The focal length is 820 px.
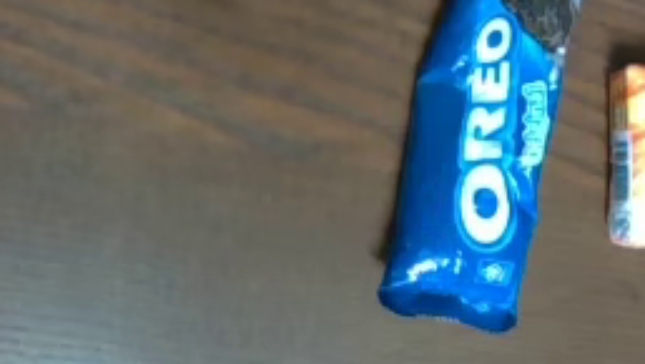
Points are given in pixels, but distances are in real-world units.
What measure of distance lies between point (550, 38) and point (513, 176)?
0.054 m

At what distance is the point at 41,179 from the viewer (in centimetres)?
31.1

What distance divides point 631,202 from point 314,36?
0.143 meters

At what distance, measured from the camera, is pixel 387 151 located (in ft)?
1.080

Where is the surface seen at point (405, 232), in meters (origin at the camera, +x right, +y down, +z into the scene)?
(0.033, 0.020, 0.313)

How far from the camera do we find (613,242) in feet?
1.133

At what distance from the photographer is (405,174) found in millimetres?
325

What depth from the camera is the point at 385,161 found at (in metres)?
0.330

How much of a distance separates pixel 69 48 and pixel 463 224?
6.18 inches

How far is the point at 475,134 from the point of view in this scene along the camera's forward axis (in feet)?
1.002

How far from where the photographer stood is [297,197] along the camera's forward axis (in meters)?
0.324

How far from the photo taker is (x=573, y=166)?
13.46 inches

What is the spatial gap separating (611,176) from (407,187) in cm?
9.6

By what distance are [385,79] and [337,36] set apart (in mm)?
25

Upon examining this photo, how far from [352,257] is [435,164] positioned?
2.02 inches

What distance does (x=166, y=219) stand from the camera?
317mm

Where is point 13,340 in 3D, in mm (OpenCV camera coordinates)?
(-111, 58, 310)

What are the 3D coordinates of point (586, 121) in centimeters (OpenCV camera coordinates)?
(11.4, -2.6, 34.2)
